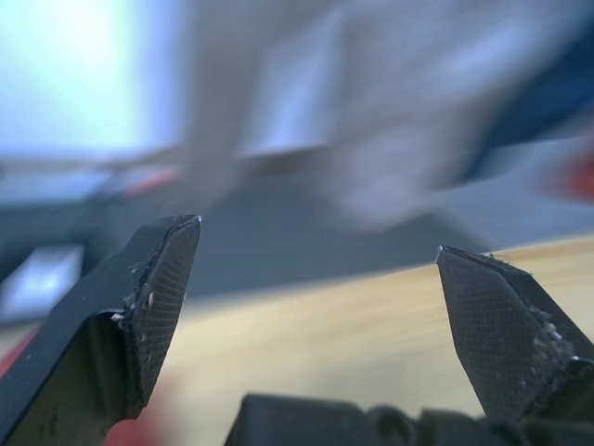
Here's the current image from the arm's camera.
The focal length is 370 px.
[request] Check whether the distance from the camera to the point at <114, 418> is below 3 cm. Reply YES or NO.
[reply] NO.
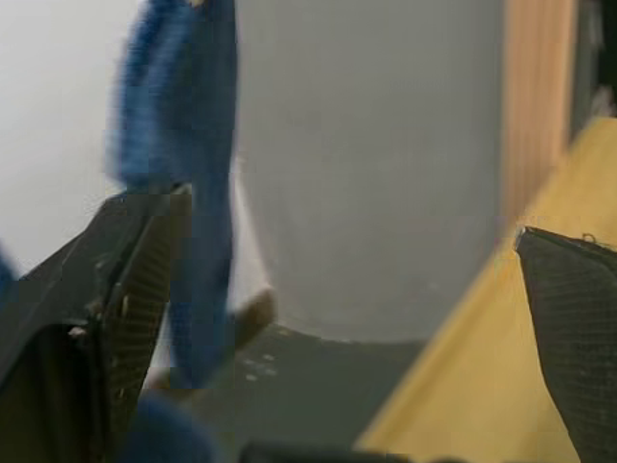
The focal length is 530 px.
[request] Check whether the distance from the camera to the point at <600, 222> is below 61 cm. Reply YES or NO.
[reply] YES.
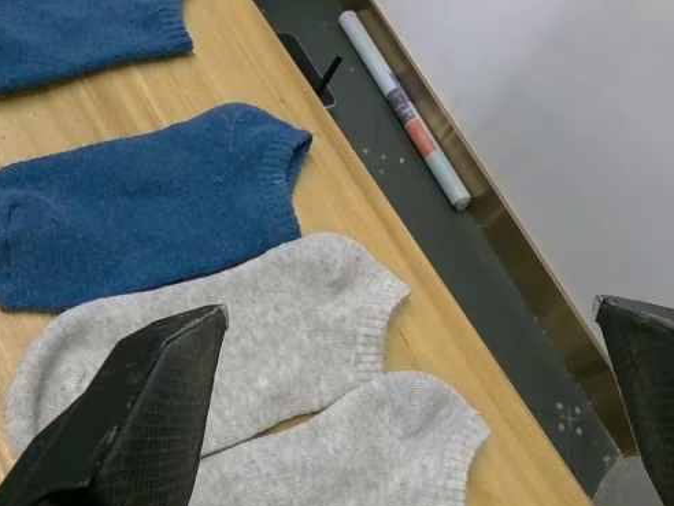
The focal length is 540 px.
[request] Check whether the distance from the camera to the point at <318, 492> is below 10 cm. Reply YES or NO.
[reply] NO.
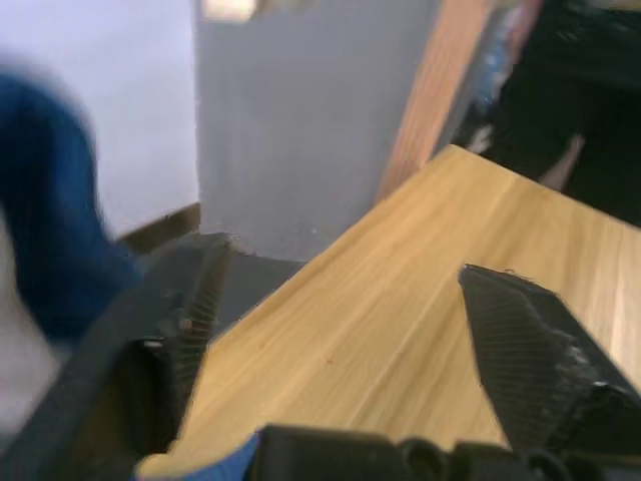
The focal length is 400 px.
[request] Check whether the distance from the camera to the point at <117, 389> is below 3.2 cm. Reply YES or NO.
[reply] NO.
